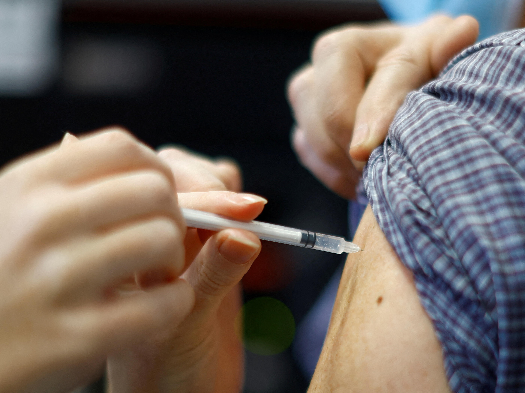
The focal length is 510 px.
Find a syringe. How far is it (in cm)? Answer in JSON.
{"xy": [271, 232], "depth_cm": 20.0}
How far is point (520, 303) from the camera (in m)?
0.156
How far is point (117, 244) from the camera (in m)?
0.156
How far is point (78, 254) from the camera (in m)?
0.153
